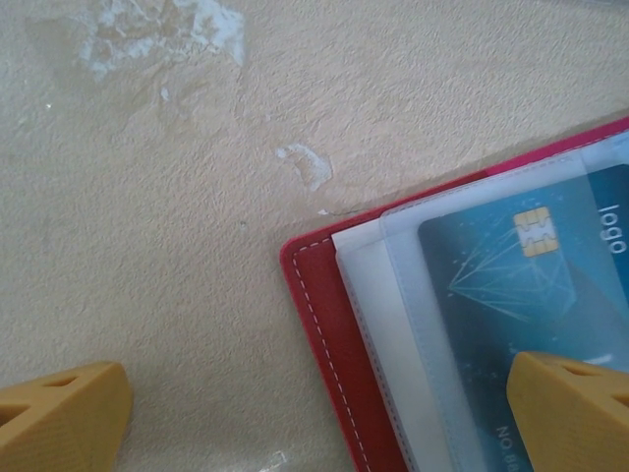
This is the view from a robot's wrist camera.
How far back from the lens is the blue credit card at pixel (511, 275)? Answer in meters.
0.093
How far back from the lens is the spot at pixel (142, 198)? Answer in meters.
0.097
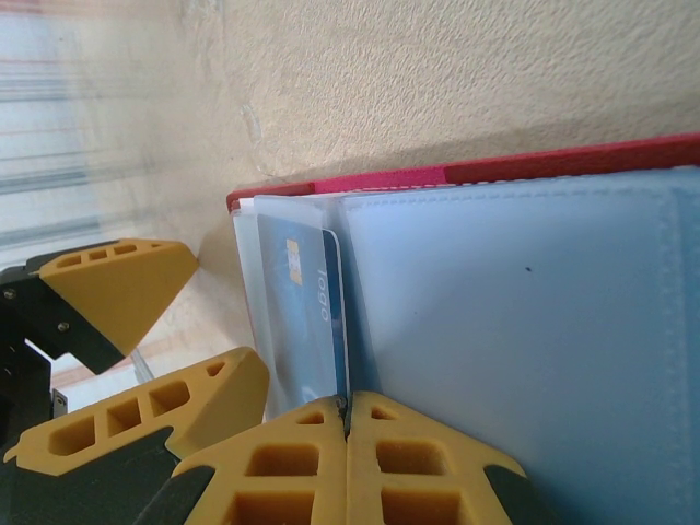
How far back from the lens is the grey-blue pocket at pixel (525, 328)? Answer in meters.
0.060
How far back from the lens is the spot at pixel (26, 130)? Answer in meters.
0.573
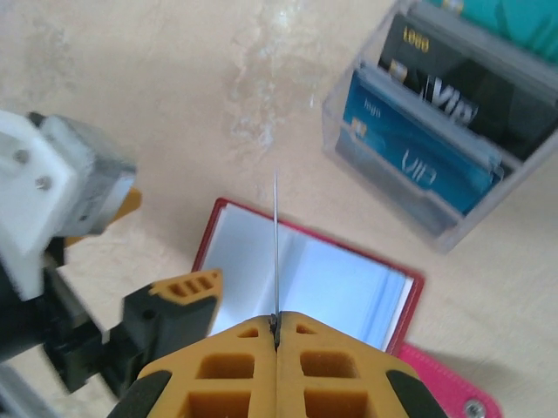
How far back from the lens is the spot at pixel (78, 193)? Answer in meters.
0.137
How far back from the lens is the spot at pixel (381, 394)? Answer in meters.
0.057
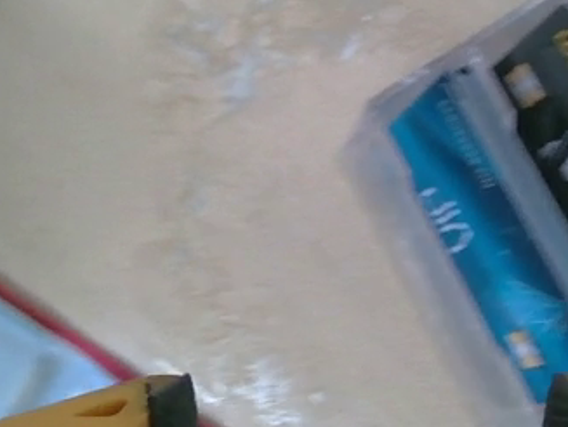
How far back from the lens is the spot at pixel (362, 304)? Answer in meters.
0.234
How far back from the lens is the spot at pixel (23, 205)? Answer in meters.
0.271
